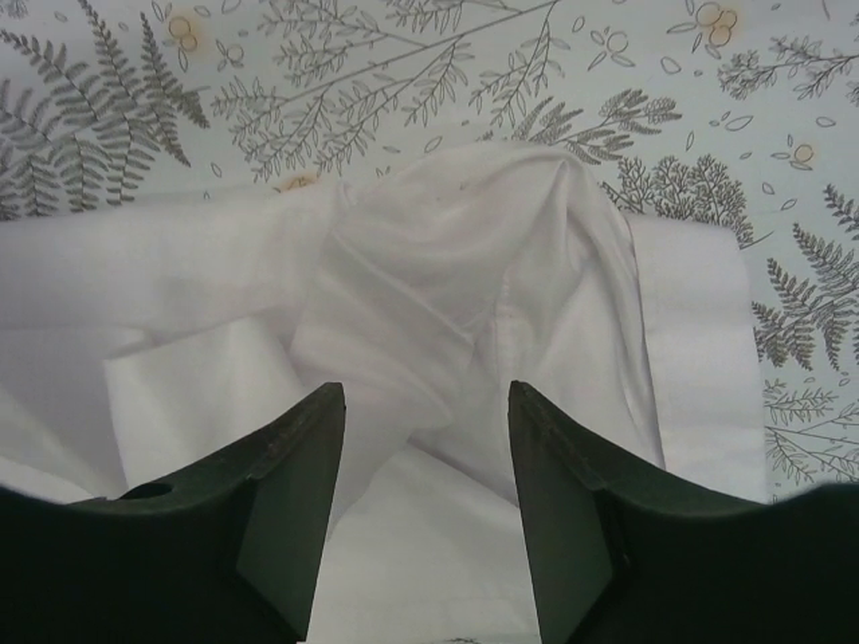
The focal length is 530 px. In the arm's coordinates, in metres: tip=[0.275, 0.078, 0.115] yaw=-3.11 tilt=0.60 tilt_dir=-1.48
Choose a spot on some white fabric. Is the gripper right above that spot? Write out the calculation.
White fabric: pixel (454, 278)
Where the gripper would land: (433, 332)
Gap right in the picture: about 0.008 m
Gap up in the picture: about 0.023 m
Picture right, in the arm's axes = (cos(yaw), sin(yaw)) = (cos(-3.11), sin(-3.11)) = (-1.000, -0.032)
Picture up, in the arm's axes = (-sin(yaw), cos(yaw)) = (0.032, -1.000)
Move = gap right * picture right + gap up * picture up = 0.008 * (-1.000, -0.032) + 0.023 * (0.032, -1.000) = (-0.007, -0.023) m
Goal = tip + move = (0.275, 0.078) + (-0.007, -0.023) = (0.268, 0.055) m
Distance to move = sqrt((-0.007)^2 + (-0.023)^2) = 0.024 m
Lined up (within 0.02 m)? 0.024 >= 0.02, so no
